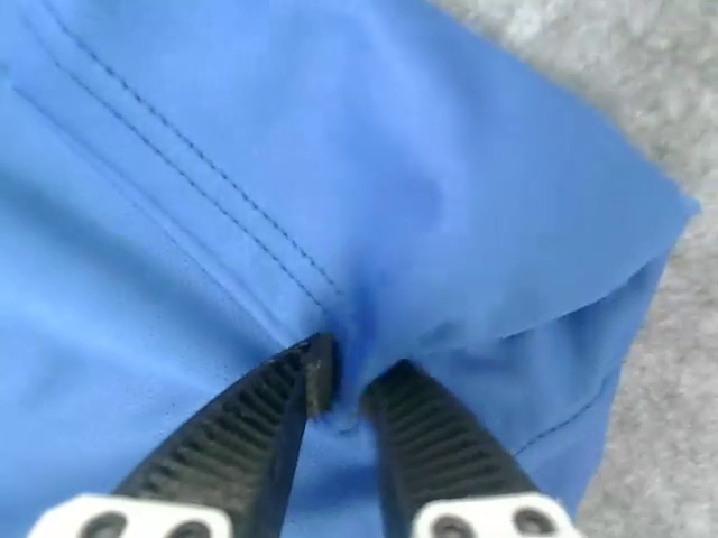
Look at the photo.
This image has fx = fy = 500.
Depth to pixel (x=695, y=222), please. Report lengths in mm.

about 120 millimetres

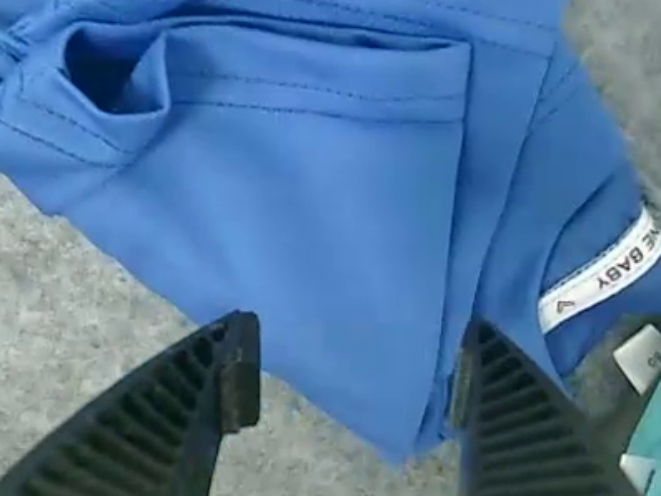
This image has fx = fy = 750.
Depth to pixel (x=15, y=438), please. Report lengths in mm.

about 216 millimetres

